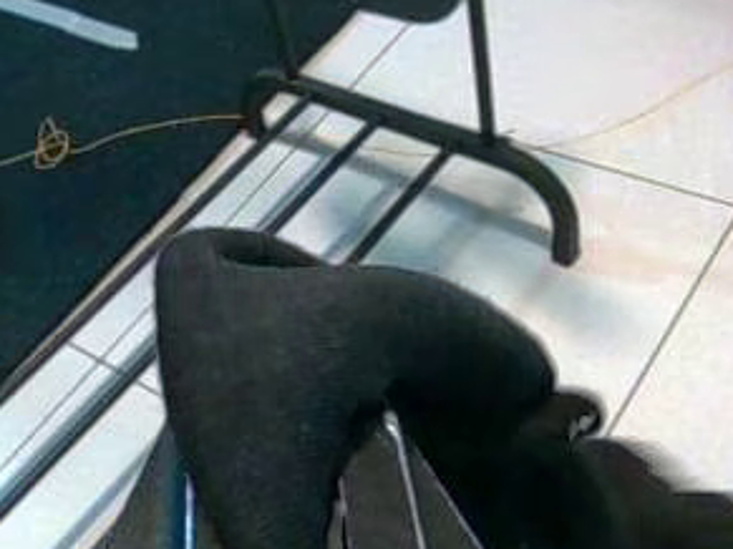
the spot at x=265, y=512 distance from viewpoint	0.077 metres
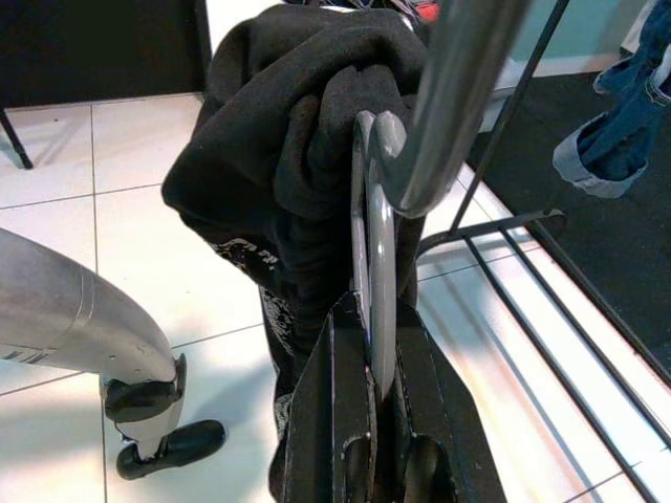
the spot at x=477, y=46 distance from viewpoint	0.059 metres
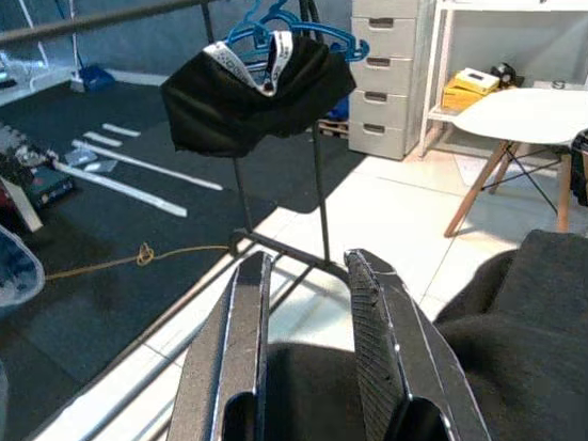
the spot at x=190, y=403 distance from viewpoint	0.070 metres
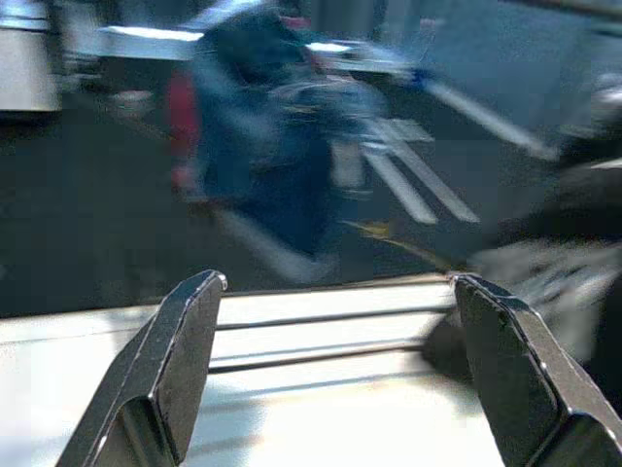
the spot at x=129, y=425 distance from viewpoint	0.067 metres
